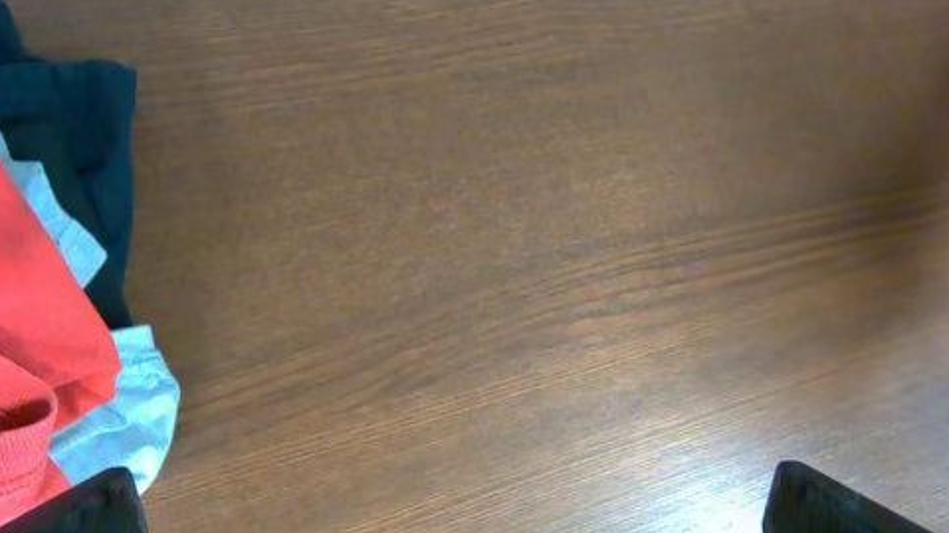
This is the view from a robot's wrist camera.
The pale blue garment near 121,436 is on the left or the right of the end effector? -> Left
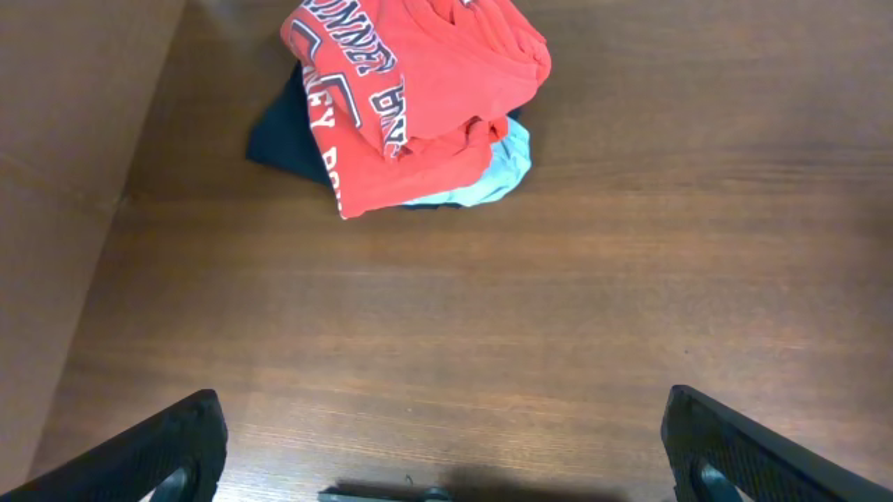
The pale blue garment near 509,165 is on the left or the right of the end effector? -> Right
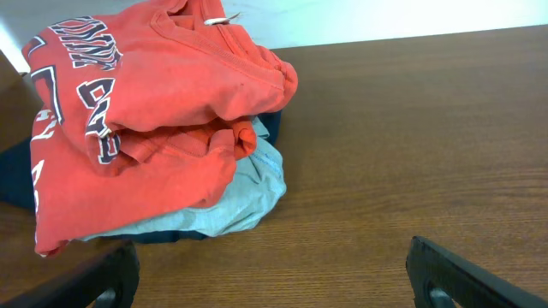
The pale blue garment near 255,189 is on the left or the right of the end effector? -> Left
